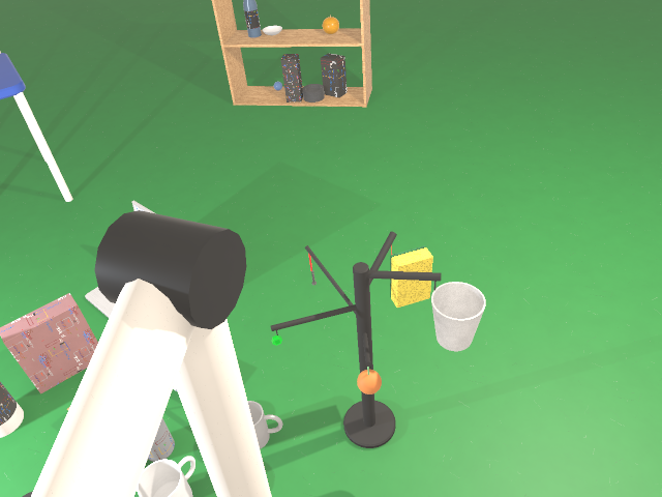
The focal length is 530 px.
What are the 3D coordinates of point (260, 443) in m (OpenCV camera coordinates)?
(-0.157, 0.432, 1.184)

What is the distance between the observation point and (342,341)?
1413mm

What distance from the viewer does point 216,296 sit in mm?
502

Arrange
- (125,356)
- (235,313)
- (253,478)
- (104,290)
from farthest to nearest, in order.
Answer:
(235,313) → (253,478) → (104,290) → (125,356)

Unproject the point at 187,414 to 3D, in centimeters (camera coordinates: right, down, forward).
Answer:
(-16.7, 19.4, 62.5)

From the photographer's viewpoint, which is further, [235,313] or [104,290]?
[235,313]

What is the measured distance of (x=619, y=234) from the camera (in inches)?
64.94

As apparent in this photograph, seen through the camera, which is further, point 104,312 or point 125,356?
point 104,312

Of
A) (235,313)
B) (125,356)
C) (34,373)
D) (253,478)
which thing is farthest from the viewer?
(235,313)

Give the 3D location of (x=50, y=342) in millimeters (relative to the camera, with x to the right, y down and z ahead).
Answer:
(-685, 228, 1305)

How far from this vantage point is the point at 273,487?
112.7 centimetres

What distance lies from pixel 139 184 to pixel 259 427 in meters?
1.277

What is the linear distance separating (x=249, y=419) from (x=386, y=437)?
59.4 cm

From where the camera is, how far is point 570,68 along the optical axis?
8.502 ft

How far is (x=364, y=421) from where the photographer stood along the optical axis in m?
1.197

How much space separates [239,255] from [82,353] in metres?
1.050

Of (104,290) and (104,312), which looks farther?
(104,312)

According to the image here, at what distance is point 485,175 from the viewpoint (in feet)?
6.402

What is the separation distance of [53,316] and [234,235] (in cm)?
97.6

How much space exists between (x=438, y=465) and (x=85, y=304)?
1103 millimetres

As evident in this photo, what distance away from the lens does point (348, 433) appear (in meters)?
1.193

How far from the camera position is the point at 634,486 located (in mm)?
1071

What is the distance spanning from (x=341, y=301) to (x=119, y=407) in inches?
43.93
